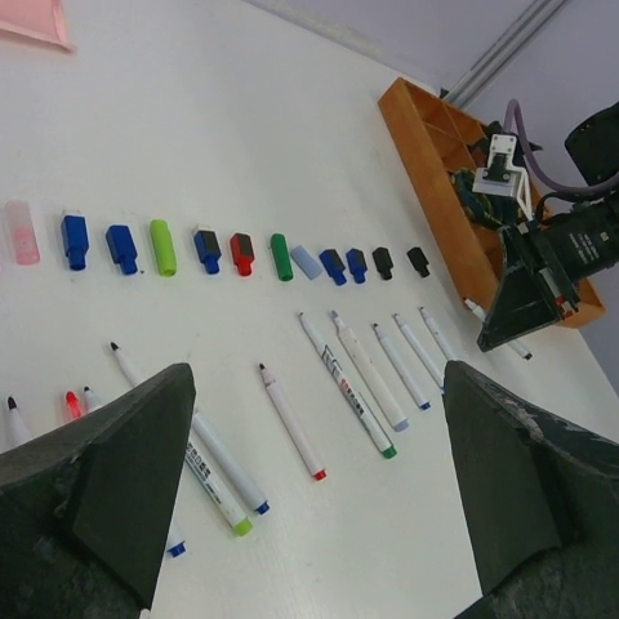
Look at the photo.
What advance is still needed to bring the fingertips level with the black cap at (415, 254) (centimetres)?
The black cap at (415, 254) is 31.0 centimetres ahead.
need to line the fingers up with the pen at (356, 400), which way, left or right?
It's right for the pen at (356, 400).
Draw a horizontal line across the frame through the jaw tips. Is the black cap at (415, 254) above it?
Yes.
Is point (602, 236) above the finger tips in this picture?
Yes.
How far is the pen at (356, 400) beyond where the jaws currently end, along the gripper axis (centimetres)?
Estimated 11.0 centimetres.
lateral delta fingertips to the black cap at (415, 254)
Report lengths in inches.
Approximately 4.0 inches to the right.
